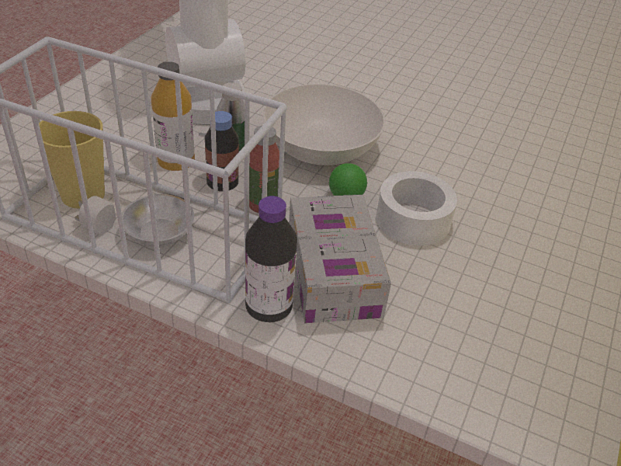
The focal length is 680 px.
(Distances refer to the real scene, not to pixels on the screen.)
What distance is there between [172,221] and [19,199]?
217 mm

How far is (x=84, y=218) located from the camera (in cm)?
90.2

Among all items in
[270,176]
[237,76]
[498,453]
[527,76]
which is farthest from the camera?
[527,76]

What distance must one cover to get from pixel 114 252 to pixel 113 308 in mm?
1065

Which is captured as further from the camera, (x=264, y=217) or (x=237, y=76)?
(x=237, y=76)

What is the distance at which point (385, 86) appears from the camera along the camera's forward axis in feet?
4.163

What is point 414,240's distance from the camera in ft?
3.093

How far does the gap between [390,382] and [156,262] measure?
325 mm

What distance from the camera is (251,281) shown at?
79.2cm

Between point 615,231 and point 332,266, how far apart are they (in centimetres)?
46.4

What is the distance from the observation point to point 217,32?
1055 mm

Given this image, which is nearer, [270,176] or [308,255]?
[308,255]

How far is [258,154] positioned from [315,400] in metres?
0.962

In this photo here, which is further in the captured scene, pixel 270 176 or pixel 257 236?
pixel 270 176

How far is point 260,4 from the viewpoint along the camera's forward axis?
1500 millimetres

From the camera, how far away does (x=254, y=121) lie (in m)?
1.153

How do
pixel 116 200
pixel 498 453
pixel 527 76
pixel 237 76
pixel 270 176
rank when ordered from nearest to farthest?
pixel 498 453
pixel 116 200
pixel 270 176
pixel 237 76
pixel 527 76

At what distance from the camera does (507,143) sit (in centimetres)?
115.5

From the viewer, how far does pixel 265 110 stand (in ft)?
3.515

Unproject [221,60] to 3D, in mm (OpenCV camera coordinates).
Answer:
(-142, -274, 1081)

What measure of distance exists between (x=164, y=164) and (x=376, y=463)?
93.7 centimetres

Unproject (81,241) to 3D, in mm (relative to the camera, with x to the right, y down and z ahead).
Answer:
(-302, 12, 896)

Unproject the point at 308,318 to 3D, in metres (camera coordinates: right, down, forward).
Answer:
(-0.002, 0.105, 0.826)
